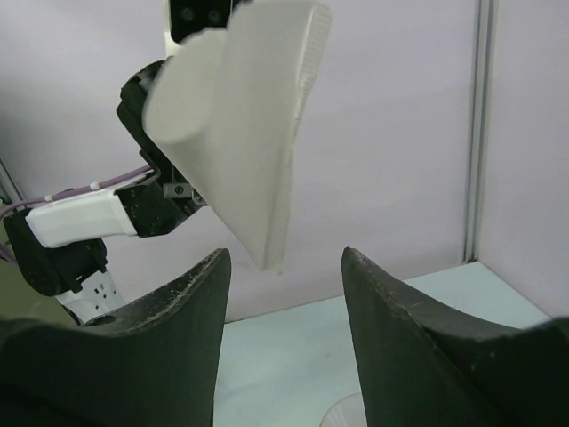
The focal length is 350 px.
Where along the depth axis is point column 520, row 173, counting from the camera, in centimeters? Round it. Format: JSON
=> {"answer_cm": 72}
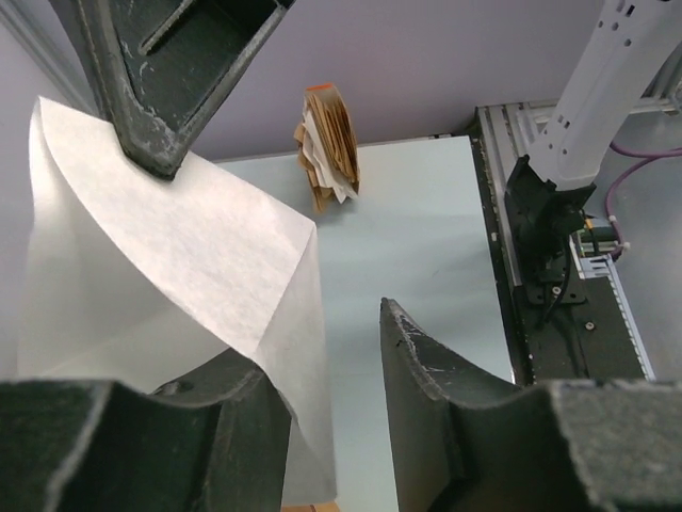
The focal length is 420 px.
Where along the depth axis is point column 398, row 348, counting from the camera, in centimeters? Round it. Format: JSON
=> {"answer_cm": 11}
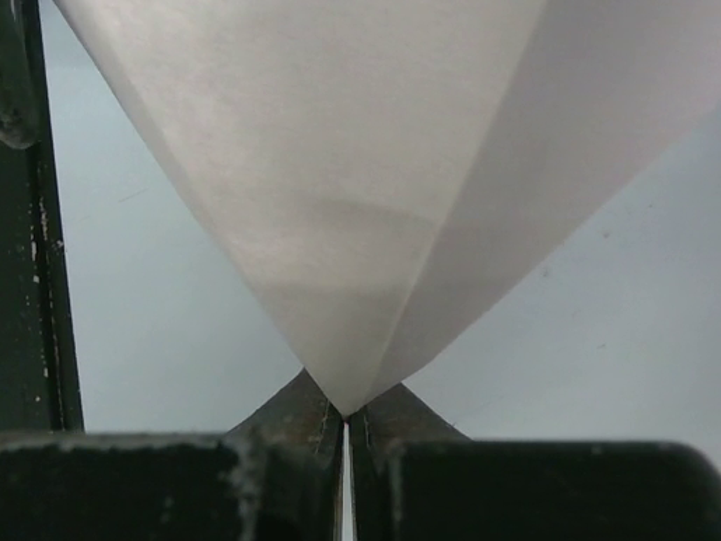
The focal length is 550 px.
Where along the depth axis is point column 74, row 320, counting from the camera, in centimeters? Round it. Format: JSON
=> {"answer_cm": 45}
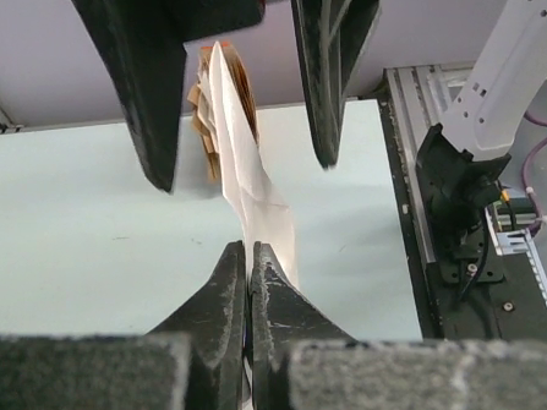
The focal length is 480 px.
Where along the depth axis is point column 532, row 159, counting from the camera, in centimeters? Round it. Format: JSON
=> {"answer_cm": 67}
